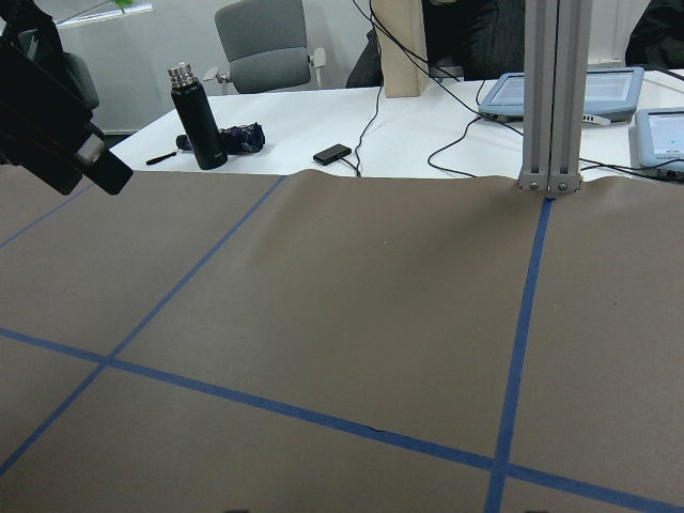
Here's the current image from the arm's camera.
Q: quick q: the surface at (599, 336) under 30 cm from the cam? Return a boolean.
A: False
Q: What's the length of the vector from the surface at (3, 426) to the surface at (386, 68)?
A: About 110.1 cm, straight-line.
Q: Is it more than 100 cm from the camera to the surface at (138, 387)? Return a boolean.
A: False
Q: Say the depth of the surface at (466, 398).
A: Close to 39.9 cm.
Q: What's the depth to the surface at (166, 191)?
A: It's 84.2 cm away.
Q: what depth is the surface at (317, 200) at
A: Estimated at 71.1 cm.
